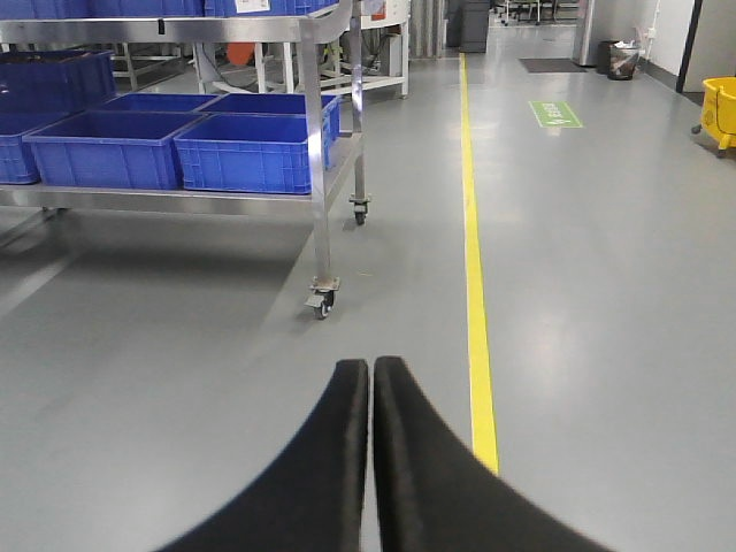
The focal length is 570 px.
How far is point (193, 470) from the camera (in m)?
1.272
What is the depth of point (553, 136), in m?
3.555
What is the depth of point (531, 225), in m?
2.386
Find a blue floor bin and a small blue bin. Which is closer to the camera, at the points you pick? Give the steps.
Blue floor bin: pixel (257, 154), depth ≈ 169.3 cm
Small blue bin: pixel (144, 100), depth ≈ 229.6 cm
Comparison: 169.3 < 229.6
Answer: blue floor bin
